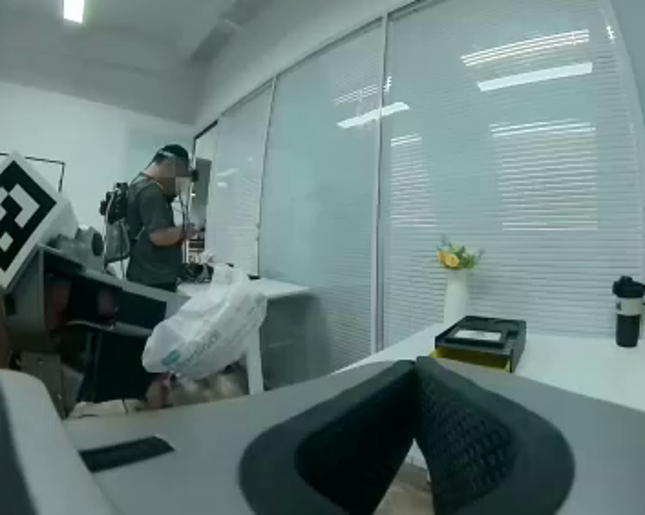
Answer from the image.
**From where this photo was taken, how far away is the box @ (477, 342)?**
About 58.6 cm.

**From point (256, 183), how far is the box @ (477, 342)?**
About 191.8 cm.

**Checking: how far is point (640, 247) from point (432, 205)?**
About 78.2 cm.

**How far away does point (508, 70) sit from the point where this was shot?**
About 74.5 cm.

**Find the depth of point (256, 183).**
About 211.8 cm.

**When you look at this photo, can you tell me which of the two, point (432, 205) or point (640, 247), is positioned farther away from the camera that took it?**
Point (432, 205).

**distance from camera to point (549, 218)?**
About 69.1 cm.

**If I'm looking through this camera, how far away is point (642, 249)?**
About 46.0 cm.

